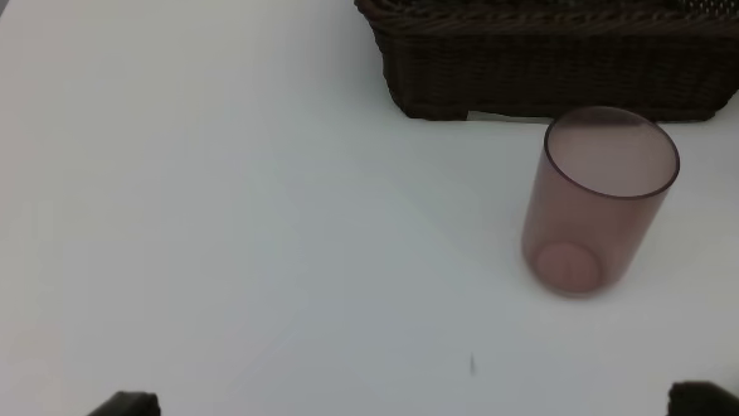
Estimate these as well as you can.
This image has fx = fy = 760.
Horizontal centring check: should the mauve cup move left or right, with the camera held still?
left

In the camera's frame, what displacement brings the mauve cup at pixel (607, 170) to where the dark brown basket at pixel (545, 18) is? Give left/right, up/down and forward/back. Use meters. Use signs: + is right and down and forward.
-0.03, -0.09, 0.04

